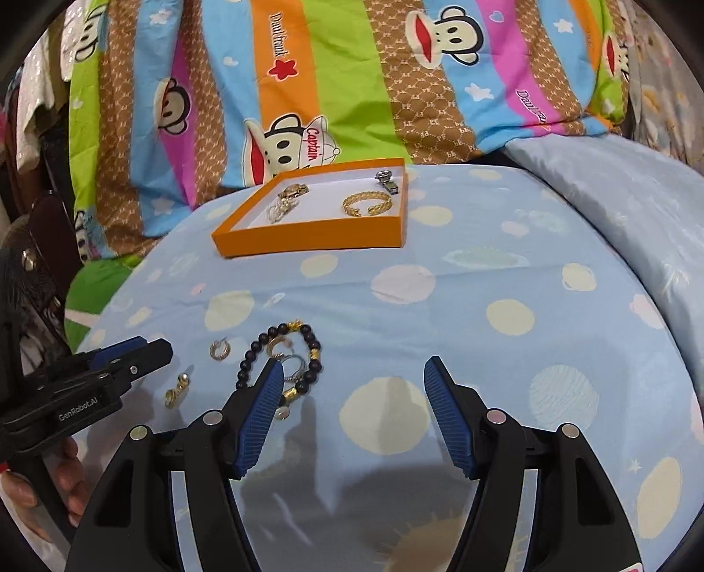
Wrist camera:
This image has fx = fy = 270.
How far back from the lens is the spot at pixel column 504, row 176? around 344 millimetres
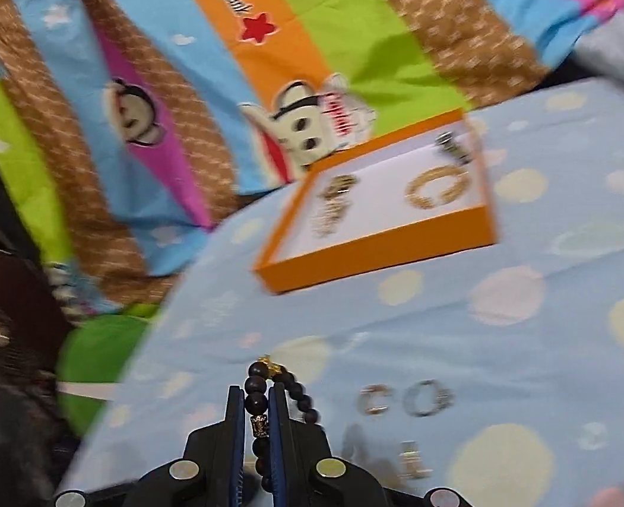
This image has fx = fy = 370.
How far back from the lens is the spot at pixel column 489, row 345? around 179 millimetres
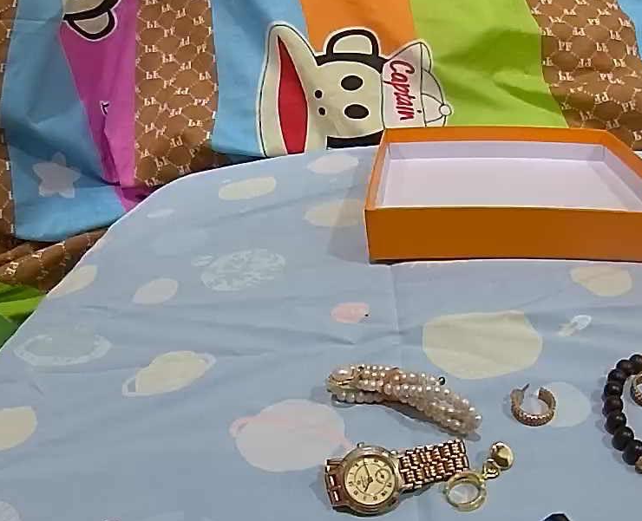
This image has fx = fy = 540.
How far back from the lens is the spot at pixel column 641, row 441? around 157 millimetres
